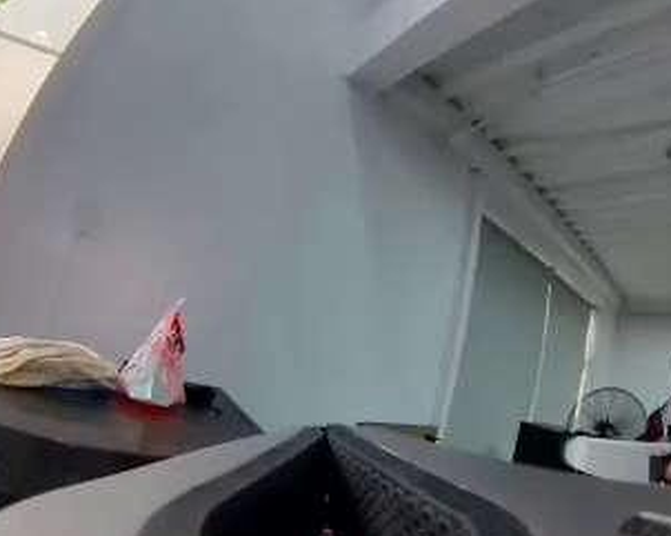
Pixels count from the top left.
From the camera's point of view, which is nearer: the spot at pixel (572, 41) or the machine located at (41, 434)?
The machine located at (41, 434)
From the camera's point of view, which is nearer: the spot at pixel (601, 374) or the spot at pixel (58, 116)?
The spot at pixel (58, 116)
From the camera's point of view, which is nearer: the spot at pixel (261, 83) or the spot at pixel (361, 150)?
The spot at pixel (261, 83)
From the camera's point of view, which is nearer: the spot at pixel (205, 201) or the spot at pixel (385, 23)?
The spot at pixel (205, 201)
